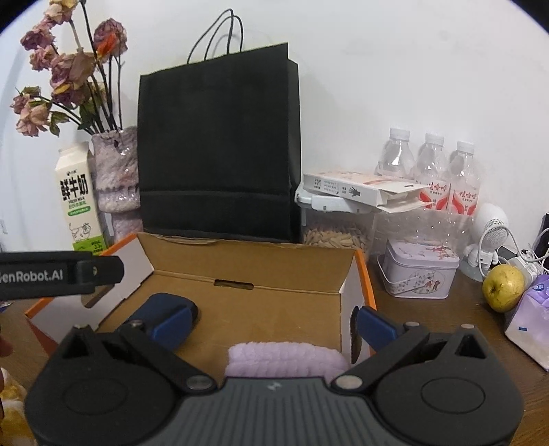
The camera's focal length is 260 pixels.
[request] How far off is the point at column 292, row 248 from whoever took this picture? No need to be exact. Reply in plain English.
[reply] Relative to the camera, the point at column 292, row 248 sits at a depth of 31 cm.
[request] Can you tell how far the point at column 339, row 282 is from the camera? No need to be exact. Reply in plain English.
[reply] The camera depth at the point at column 339, row 282 is 32 cm.
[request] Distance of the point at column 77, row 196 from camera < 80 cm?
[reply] yes
